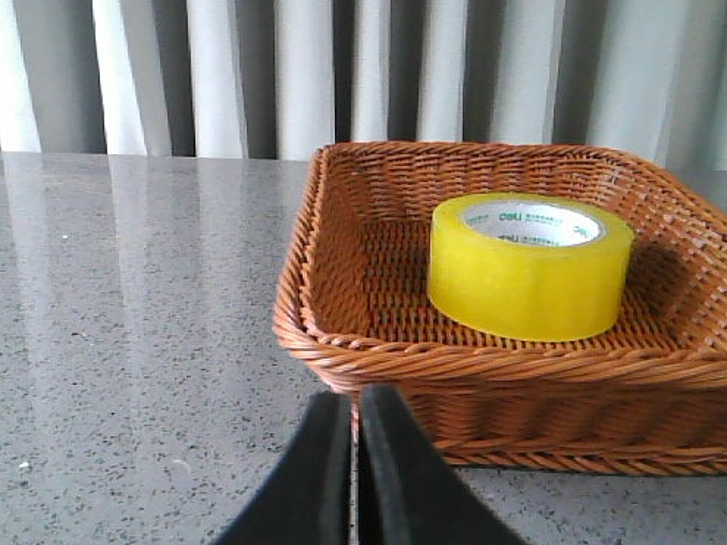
**Question:** Would the brown wicker basket at pixel (705, 387) be cut away before the middle if you cropped the photo bit by bit from its right side?
**Answer:** yes

**Question:** Suppose the image were accidentally flipped top-to-bottom. On which side of centre would the tape then be, left or right?
**Answer:** right

